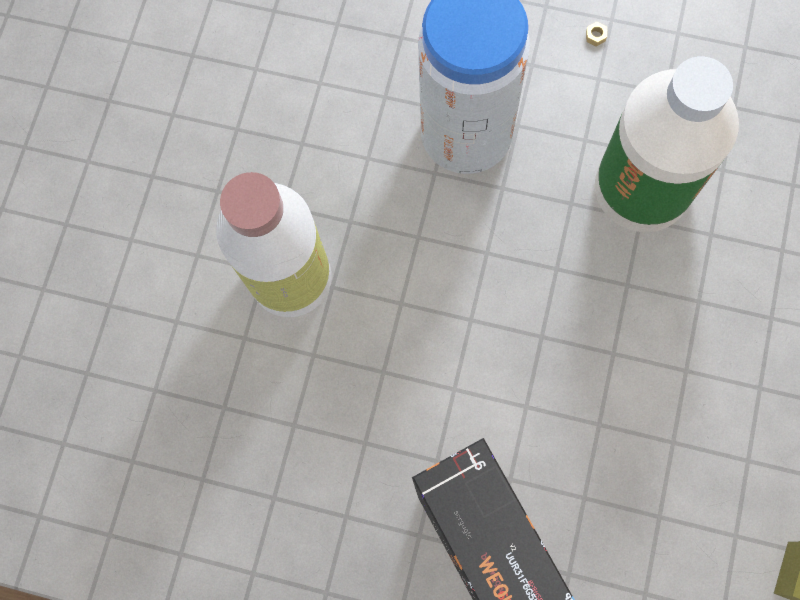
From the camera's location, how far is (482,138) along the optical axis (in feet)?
1.88

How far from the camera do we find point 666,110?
0.50 meters

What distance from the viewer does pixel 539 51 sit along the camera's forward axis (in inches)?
25.68

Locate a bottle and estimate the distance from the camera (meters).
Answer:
(273, 245), 0.502 meters

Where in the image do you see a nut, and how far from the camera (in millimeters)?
(599, 29), 651 millimeters

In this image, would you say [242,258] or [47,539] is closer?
[242,258]

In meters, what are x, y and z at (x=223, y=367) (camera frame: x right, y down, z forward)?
(-0.110, 0.042, 0.606)

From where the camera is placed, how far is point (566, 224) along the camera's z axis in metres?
0.62

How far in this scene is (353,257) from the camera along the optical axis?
62.1cm

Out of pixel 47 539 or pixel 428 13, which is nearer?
pixel 428 13

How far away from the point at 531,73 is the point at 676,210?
141 mm

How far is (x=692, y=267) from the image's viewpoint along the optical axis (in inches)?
24.07

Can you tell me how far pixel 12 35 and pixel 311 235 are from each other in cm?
30.4

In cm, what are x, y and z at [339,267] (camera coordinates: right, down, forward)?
(-3.9, -2.1, 61.9)

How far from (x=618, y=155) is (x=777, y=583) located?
0.867ft

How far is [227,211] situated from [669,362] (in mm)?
290

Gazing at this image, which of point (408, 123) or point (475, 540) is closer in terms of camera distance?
point (475, 540)

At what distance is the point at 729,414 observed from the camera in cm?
58.8

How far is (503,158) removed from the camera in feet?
2.08
